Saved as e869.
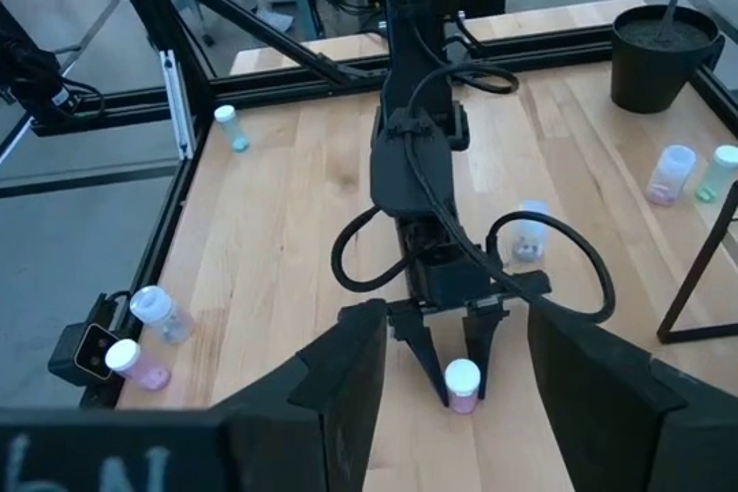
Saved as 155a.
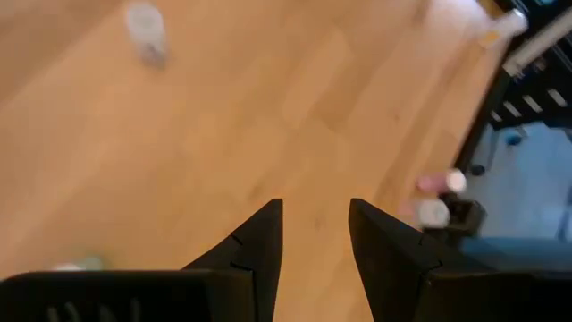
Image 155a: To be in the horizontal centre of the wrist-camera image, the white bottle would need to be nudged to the left.
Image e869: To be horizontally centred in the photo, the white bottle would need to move left.
